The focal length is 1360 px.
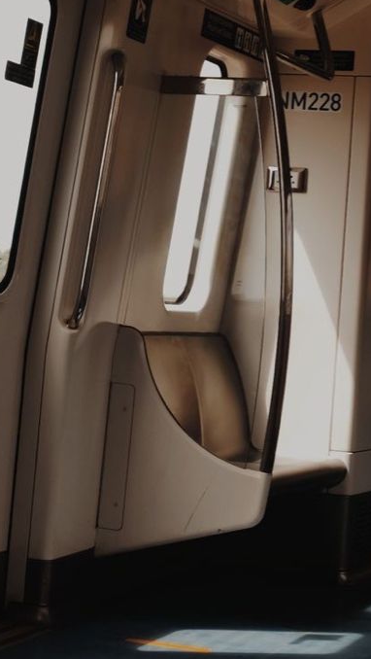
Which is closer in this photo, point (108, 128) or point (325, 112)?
point (108, 128)

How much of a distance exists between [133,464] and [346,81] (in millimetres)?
2383

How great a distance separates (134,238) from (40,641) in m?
1.86

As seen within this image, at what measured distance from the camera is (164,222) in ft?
21.4

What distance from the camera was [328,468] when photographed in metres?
7.00

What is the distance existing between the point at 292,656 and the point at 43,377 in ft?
5.22

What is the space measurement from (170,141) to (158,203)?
305mm

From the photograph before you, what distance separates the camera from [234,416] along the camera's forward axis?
20.0 ft

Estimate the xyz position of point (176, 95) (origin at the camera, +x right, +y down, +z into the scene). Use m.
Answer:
(-0.04, -1.09, 6.30)

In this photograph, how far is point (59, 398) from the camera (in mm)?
5936

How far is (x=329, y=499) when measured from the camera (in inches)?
283

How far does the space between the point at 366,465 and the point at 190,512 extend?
4.96 ft

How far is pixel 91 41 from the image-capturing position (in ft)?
19.4

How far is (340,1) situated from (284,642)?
317 cm

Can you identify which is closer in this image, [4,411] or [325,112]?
[4,411]

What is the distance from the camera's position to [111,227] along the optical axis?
6.15 metres

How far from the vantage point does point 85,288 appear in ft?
19.5

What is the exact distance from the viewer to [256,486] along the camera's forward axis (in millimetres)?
5973

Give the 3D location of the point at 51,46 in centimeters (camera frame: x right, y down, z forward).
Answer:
(-57, -121, 576)

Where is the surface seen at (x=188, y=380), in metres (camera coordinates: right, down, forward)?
(0.02, 0.23, 6.29)
